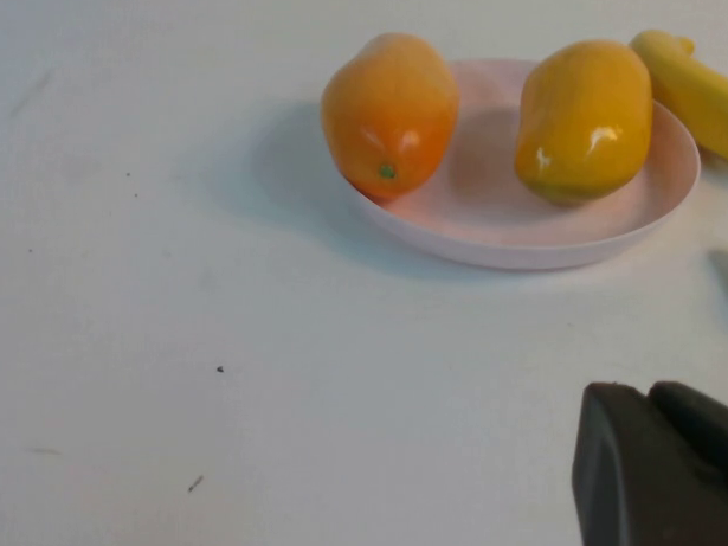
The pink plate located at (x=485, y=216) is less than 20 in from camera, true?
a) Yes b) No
a
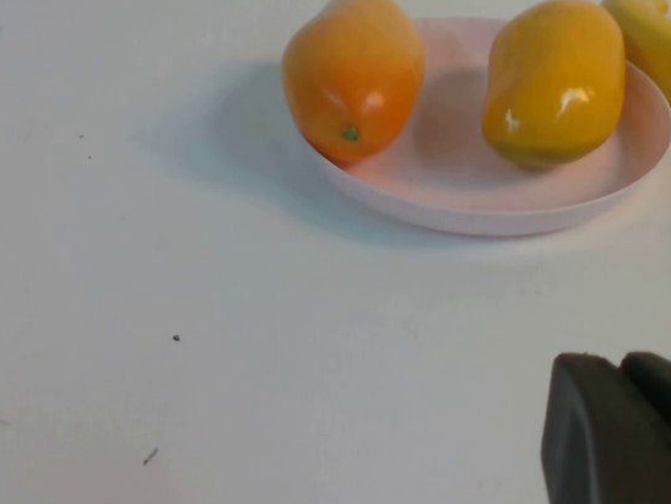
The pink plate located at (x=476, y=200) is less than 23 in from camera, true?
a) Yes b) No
a
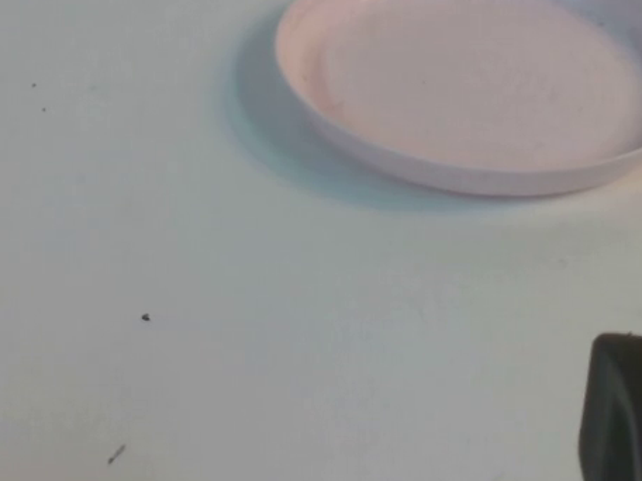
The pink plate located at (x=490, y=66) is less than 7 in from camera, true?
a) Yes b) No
b
